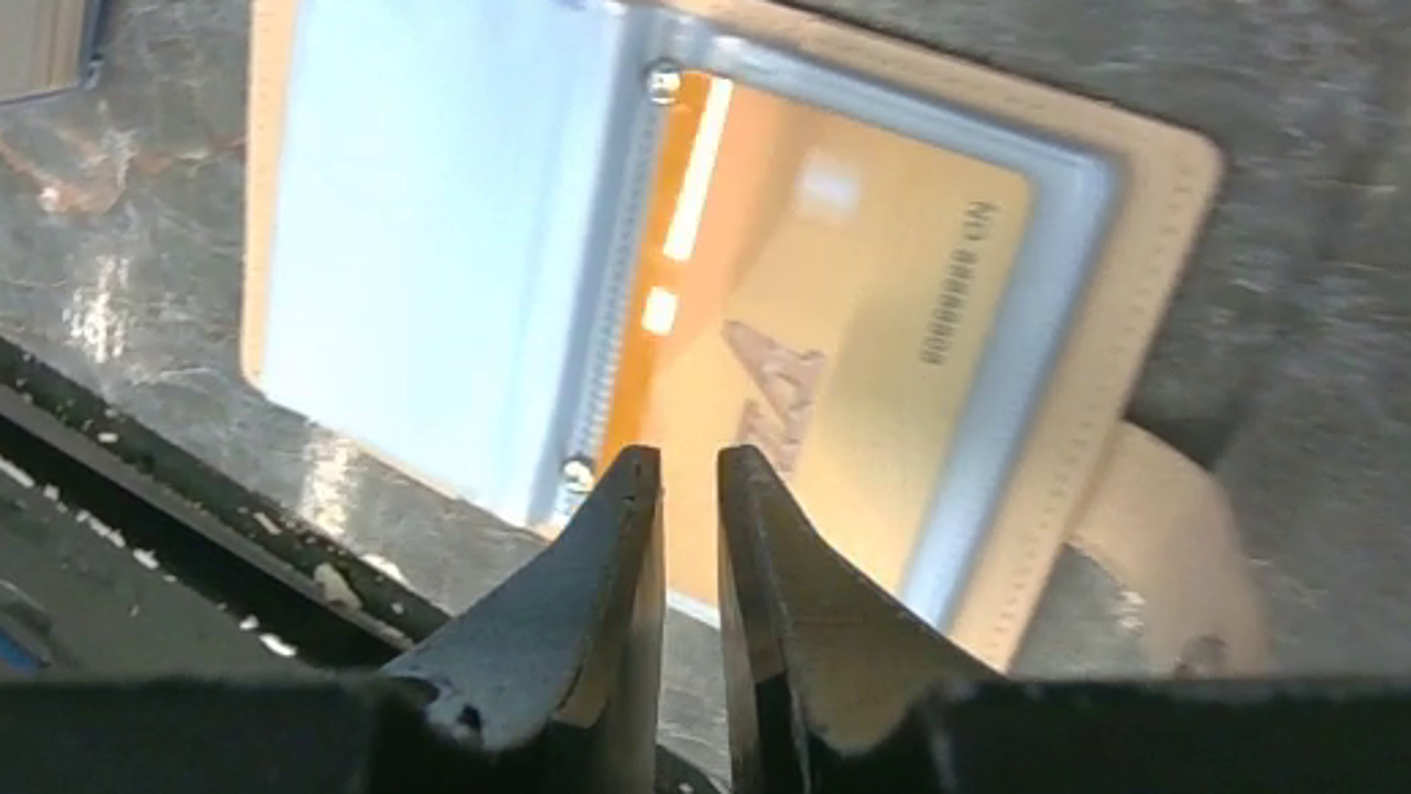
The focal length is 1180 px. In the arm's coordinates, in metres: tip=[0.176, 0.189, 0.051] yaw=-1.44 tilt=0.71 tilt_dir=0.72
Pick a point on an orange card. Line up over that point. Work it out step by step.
Orange card: at (831, 331)
Where the gripper would land: (794, 383)
Gap right in the image ≈ 0.005 m
Gap up in the image ≈ 0.009 m
Image right, in the arm's axes = (cos(yaw), sin(yaw)) = (cos(-1.44), sin(-1.44)) = (0.130, -0.991)
Image up, in the arm's axes = (-sin(yaw), cos(yaw)) = (0.991, 0.130)
Move = gap right × image right + gap up × image up = 0.005 × (0.130, -0.991) + 0.009 × (0.991, 0.130) = (0.010, -0.004) m
New position = tip + move = (0.176, 0.189) + (0.010, -0.004) = (0.186, 0.185) m
Distance to move = √(0.010² + (-0.004)²) = 0.011 m
Lined up to begin with (within 0.02 m)? 0.011 < 0.02, so yes
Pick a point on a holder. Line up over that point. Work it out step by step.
Holder: at (1147, 222)
Where the gripper would land: (794, 383)
Gap right in the image ≈ 0.047 m
Gap up in the image ≈ 0.028 m
Image right, in the arm's axes = (cos(yaw), sin(yaw)) = (cos(-1.44), sin(-1.44)) = (0.130, -0.991)
Image up, in the arm's axes = (-sin(yaw), cos(yaw)) = (0.991, 0.130)
Move = gap right × image right + gap up × image up = 0.047 × (0.130, -0.991) + 0.028 × (0.991, 0.130) = (0.034, -0.043) m
New position = tip + move = (0.176, 0.189) + (0.034, -0.043) = (0.210, 0.146) m
Distance to move = √(0.034² + (-0.043)²) = 0.055 m
Lined up to begin with (within 0.02 m)? 0.055 ≥ 0.02, so no
